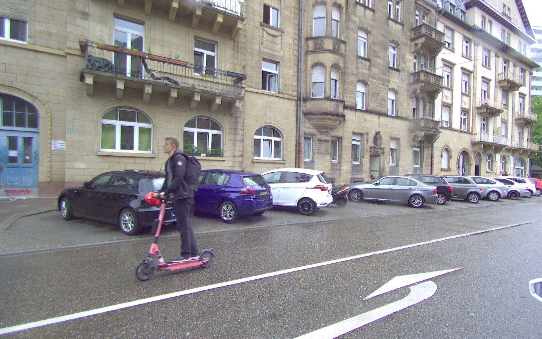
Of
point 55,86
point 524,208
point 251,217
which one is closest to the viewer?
point 251,217

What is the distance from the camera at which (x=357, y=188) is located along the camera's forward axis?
45.7 ft

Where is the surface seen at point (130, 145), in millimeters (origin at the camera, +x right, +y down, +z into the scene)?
(-6174, -1076, 12036)

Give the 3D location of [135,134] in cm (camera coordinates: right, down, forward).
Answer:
(-602, -153, 1215)

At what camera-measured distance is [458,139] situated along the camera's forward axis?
90.1 feet

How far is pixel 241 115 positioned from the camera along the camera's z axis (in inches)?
572

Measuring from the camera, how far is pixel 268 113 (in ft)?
52.1

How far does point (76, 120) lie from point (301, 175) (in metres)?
8.92

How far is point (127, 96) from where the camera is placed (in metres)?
11.7

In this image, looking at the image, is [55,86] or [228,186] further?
[55,86]

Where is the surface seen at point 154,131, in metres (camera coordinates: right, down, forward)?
(-5.26, -1.70, 12.31)

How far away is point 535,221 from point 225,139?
1269 centimetres

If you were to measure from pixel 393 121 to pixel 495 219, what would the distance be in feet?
44.6

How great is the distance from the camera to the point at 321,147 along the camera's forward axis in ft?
60.0

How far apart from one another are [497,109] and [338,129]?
23.4 m

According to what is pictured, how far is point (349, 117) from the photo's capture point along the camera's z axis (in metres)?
19.3

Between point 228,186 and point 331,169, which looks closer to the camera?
point 228,186

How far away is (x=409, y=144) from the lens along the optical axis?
23113 millimetres

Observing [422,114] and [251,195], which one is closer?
[251,195]

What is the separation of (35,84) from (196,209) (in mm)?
10595

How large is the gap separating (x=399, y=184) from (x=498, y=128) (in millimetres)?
27120

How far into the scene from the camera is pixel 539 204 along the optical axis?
15.0 m

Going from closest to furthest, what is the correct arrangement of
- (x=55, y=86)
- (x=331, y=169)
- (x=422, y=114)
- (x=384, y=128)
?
(x=55, y=86), (x=331, y=169), (x=384, y=128), (x=422, y=114)
